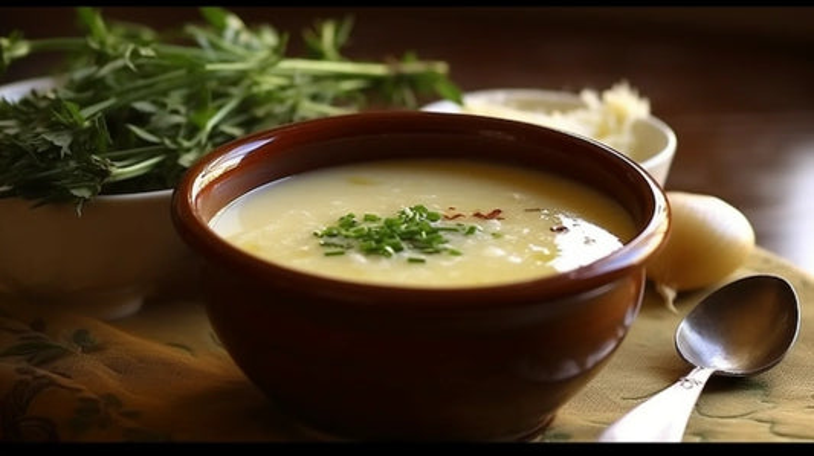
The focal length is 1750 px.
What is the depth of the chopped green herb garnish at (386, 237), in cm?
51.1
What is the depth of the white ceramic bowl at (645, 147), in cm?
69.6
